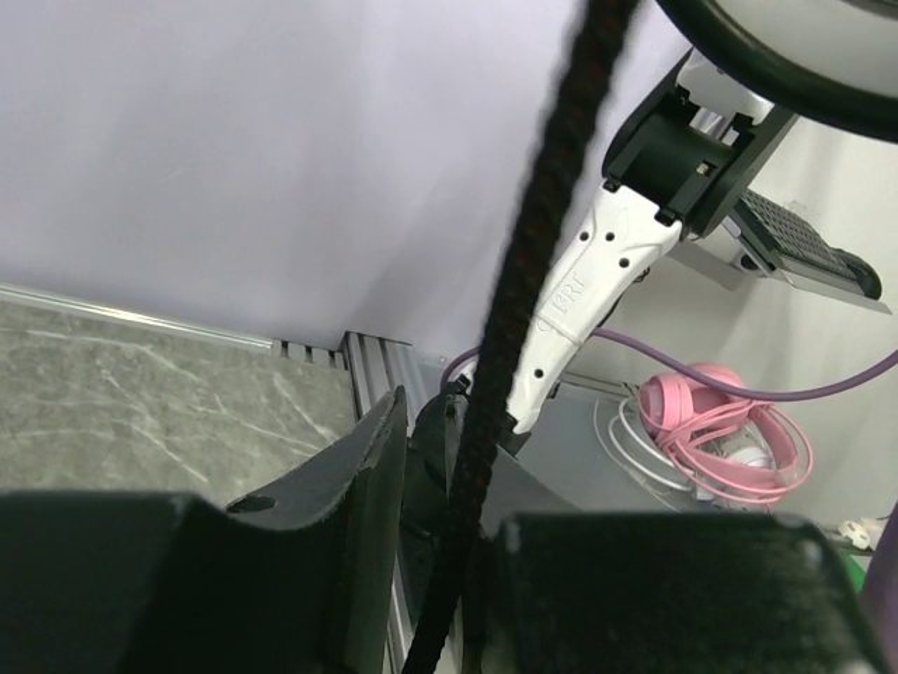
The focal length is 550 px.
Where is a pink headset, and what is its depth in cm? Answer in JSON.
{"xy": [688, 414], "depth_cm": 70.5}
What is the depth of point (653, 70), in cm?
62.5
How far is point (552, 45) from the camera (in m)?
0.578
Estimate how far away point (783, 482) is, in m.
0.657
